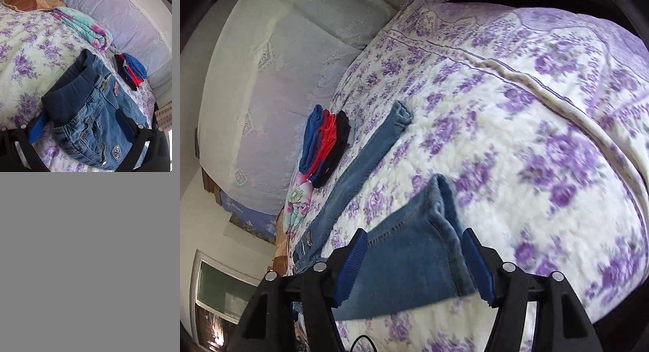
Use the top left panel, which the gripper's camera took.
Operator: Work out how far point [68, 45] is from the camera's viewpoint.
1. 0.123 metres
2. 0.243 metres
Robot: 2. 0.243 metres
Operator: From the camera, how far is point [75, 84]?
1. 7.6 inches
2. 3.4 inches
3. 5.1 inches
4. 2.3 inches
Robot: 3. 5.1 inches
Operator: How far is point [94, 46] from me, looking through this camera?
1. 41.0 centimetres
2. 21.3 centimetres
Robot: 1. 41.0 centimetres
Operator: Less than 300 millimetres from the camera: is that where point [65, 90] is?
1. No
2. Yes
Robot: 2. Yes
